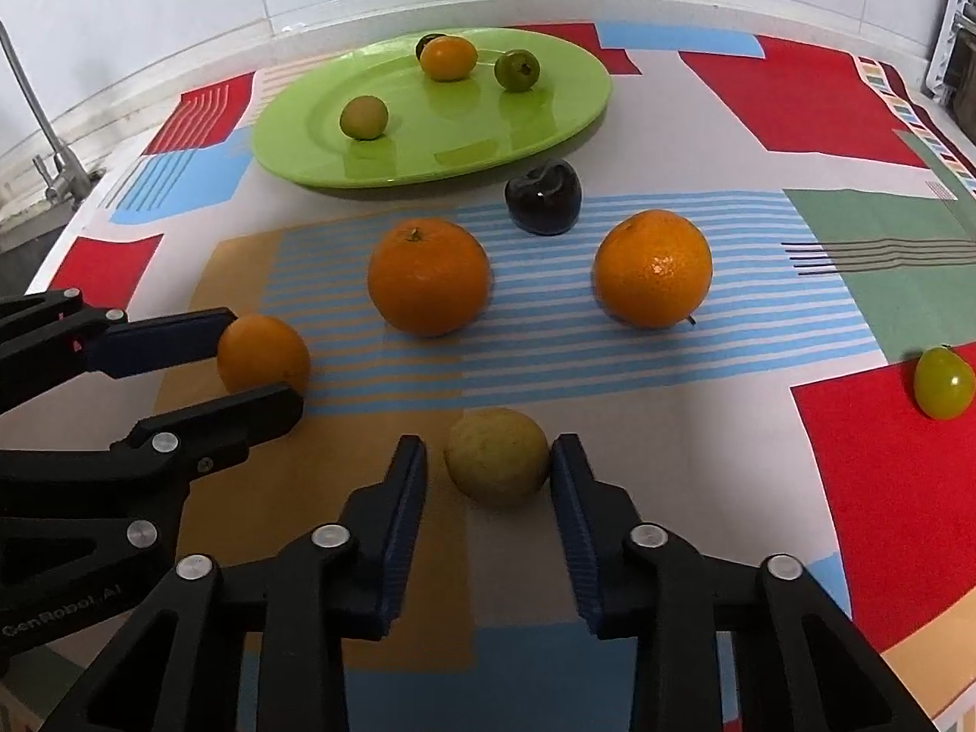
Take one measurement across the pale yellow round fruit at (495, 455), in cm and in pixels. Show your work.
Actual size ≈ 2.6 cm
Endpoints: (492, 508), (499, 407)
Size in the image = √((499 − 492)² + (508 − 407)²) = 101 px
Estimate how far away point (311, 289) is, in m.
0.181
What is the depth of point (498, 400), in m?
0.144
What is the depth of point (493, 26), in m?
0.326
